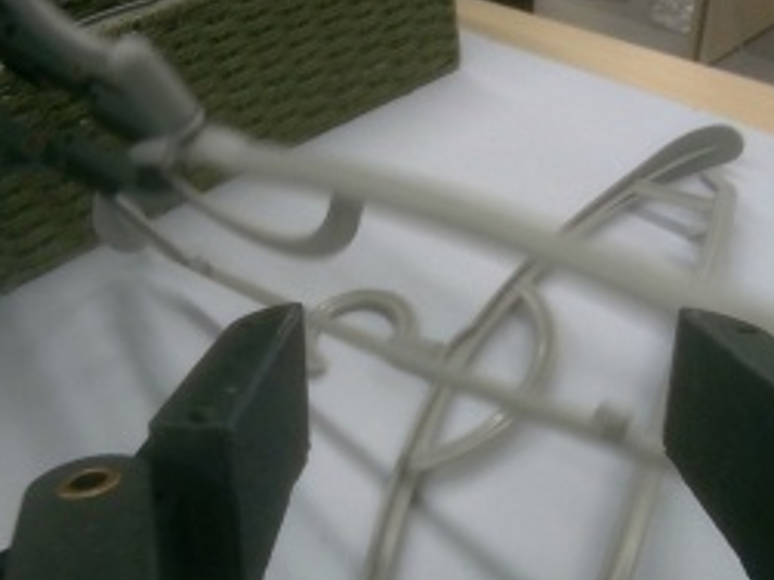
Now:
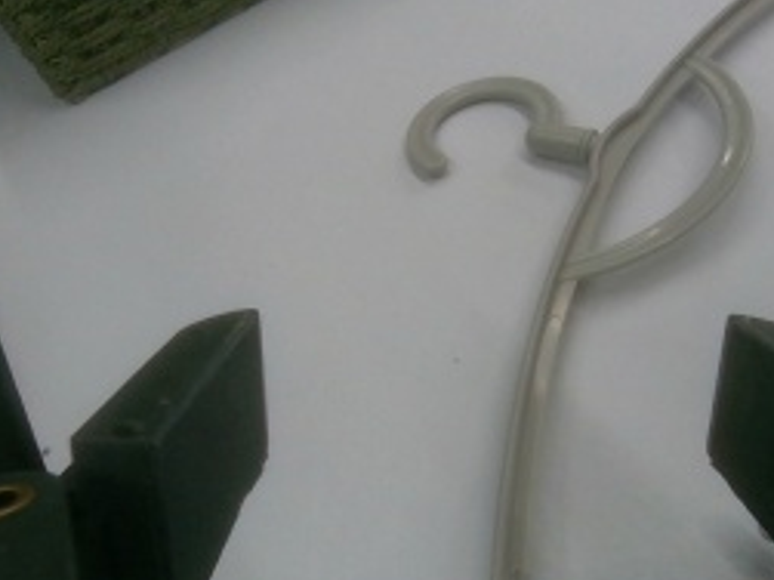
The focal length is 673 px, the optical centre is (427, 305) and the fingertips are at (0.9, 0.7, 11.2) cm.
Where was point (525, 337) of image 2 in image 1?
[377, 518]
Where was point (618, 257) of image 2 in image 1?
[453, 452]
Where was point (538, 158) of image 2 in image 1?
[398, 362]
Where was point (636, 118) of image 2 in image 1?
[473, 332]
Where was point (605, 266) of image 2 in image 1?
[443, 459]
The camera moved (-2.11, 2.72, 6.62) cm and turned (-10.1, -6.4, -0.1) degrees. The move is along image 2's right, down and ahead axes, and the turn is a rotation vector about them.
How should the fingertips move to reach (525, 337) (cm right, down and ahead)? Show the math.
Same point in image 1: (377, 518)
Lens distortion: small
Without the rotation = (377, 518) rotated by (10.1, 6.4, 0.1) degrees = (453, 393)
Parallax in x = 453 - 525 = -72 px
Pixels from centre = 453 - 427 = 26 px
Depth = (focal length × move right - pixels from centre × move ahead) / parallax = (673 × (-2.11) - 26 × 6.62) / (-72) = (-1420.03 - 172.12) / (-72) = -1592.15 / (-72) = 22.1 cm
Right of the camera = (x - centre x) × depth / focal length = (525 - 427) × 22.1 / 673 = 3.2 cm
Down from the camera = (y - centre y) × depth / focal length = (337 - 305) × 22.1 / 673 = 1.1 cm
From the fingertips = (right, down, depth) - fingertips = (3.2, 1.1, 22.1) - (0.9, 0.7, 11.2) = (2.3, 0.4, 10.9) cm
Is that point where the fingertips would close? no
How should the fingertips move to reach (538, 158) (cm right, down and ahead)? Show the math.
Same point in image 1: (398, 362)
Lens distortion: small
Without the rotation = (398, 362) rotated by (10.1, 6.4, 0.1) degrees = (473, 243)
Parallax in y = 243 - 158 = 85 px
Pixels from centre = 243 - 305 = -62 px
Depth = (focal length × move down - pixels from centre × move ahead) / parallax = (673 × 2.72 - (-62) × 6.62) / 85 = (1830.56 - (-410.44)) / 85 = 2241 / 85 = 26.4 cm
Right of the camera = (x - centre x) × depth / focal length = (538 - 427) × 26.4 / 673 = 4.4 cm
Down from the camera = (y - centre y) × depth / focal length = (158 - 305) × 26.4 / 673 = -5.8 cm
From the fingertips = (right, down, depth) - fingertips = (4.4, -5.8, 26.4) - (0.9, 0.7, 11.2) = (3.5, -6.5, 15.2) cm
Is that point where the fingertips would close? no
